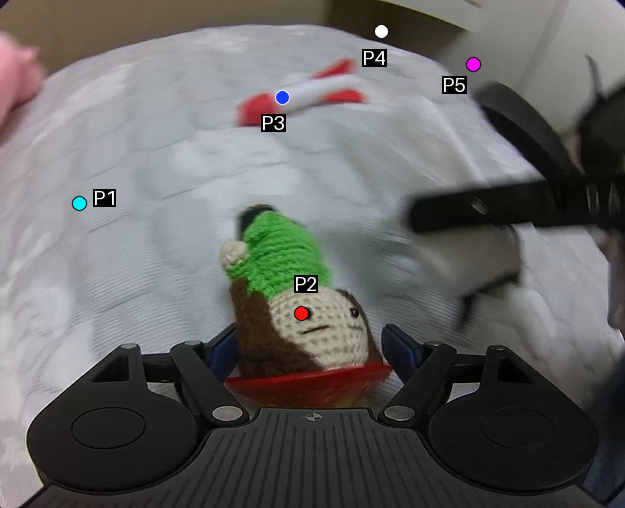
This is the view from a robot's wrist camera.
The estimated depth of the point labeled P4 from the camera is one hundred thirty-four centimetres.
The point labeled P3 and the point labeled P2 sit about twenty-six centimetres from each other.
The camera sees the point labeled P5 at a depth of one hundred six centimetres.
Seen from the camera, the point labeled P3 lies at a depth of twenty-eight centimetres.
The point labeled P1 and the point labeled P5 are one hundred sixty-two centimetres apart.
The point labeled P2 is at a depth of twelve centimetres.
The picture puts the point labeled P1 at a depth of twenty centimetres.
